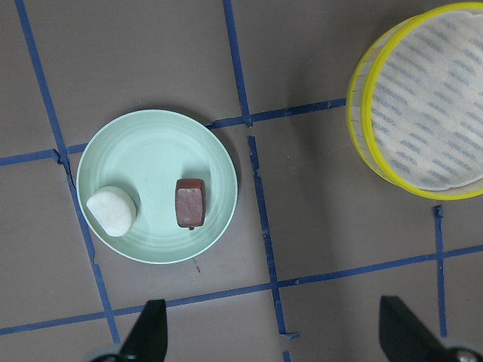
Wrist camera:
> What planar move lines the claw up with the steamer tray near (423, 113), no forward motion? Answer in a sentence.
Move 20.0 cm to the right and 11.0 cm up to align with the steamer tray.
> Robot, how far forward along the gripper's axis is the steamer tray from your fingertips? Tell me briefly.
Around 27.3 cm to go.
